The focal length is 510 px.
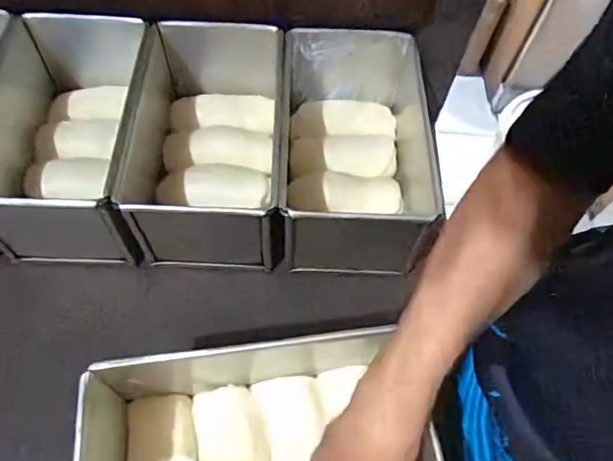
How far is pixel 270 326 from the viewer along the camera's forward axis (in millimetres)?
580

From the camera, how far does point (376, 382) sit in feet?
1.238

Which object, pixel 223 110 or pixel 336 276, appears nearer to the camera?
pixel 336 276

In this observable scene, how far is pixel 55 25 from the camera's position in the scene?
1.915 feet

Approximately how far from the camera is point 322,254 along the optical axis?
0.590m

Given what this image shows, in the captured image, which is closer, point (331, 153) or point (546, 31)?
point (331, 153)

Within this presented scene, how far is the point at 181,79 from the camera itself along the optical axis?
2.124ft

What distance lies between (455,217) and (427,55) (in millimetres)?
315

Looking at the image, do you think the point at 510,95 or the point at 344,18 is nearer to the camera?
the point at 344,18

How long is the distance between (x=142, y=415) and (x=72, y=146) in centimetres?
32.9

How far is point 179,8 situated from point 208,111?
0.408 ft

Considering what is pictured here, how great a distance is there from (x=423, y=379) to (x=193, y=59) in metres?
0.470

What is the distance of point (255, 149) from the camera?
639 mm

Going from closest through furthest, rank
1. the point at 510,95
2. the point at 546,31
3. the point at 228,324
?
the point at 228,324 → the point at 546,31 → the point at 510,95

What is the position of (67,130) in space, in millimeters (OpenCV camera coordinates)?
(-285, -119, 610)

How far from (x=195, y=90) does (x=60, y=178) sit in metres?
0.199

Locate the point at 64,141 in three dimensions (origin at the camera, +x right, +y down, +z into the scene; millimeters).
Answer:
(-287, -106, 605)

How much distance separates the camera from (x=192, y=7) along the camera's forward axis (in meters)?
0.577

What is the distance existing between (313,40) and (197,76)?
0.155 meters

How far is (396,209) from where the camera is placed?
24.50 inches

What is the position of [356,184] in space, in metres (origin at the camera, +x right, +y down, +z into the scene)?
(0.060, -0.056, 0.619)

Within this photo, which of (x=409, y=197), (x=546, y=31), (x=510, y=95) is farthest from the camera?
(x=510, y=95)

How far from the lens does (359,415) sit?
0.377 metres
